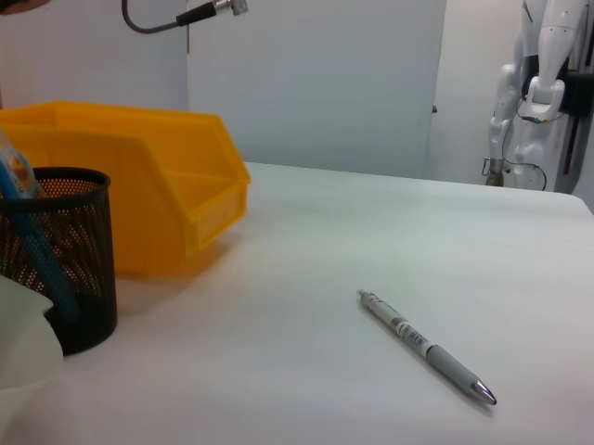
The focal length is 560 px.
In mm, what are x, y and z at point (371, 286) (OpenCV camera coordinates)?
(68, 52, 475)

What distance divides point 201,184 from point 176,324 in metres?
0.186

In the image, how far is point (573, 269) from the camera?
1.735 feet

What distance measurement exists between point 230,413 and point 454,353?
158 millimetres

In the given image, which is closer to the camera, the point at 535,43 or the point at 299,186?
the point at 299,186

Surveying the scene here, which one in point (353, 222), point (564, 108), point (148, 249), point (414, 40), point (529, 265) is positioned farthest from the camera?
point (564, 108)

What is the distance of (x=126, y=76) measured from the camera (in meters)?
0.743

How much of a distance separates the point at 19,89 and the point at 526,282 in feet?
1.677

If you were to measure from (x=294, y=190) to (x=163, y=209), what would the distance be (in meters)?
0.331

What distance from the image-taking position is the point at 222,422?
304mm

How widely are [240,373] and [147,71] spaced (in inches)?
22.19

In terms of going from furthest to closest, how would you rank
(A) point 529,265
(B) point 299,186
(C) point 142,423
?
(B) point 299,186 > (A) point 529,265 > (C) point 142,423

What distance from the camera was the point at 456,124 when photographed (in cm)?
243.7

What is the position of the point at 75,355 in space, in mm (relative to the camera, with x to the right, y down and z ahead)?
(-135, 83, 359)

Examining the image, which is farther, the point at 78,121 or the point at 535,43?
the point at 535,43

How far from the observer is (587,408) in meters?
0.330

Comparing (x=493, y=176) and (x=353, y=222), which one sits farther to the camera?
(x=493, y=176)

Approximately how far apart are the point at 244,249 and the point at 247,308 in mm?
120

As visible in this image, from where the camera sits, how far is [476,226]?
2.088ft

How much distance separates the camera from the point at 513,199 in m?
0.747

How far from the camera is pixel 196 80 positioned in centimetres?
91.3

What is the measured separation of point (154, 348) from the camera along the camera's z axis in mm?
370

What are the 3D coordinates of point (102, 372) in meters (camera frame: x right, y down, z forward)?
(-0.113, 0.089, 0.343)
